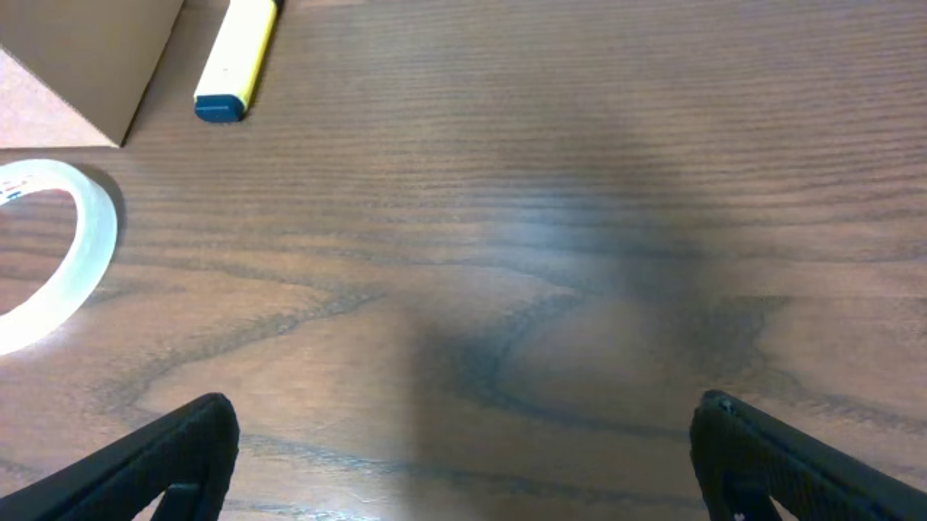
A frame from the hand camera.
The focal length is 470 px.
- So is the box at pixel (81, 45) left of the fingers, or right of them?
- Left
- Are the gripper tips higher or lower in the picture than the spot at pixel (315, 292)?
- Lower
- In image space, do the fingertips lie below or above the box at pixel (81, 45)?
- Below
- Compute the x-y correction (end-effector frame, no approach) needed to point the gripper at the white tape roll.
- 21.0 centimetres left and 1.3 centimetres up
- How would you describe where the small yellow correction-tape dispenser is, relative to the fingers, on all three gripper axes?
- 11.8 centimetres left, 6.6 centimetres up and 19.3 centimetres forward
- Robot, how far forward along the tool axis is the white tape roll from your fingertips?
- 15.0 centimetres
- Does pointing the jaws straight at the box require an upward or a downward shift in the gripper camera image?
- Up
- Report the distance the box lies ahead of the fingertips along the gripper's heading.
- 16.9 centimetres
